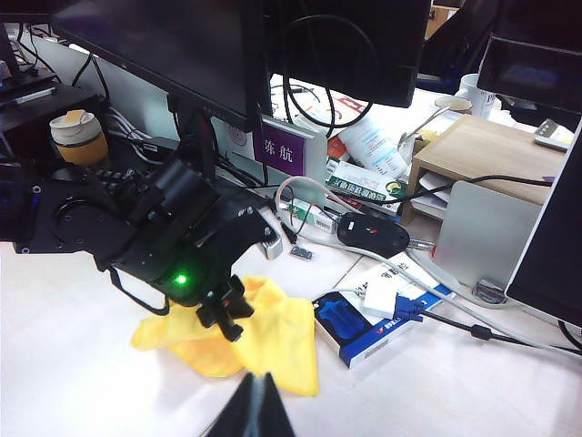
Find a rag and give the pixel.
(274, 338)
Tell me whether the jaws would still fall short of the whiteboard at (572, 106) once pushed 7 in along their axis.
not in the image
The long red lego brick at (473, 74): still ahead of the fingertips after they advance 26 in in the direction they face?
not in this picture
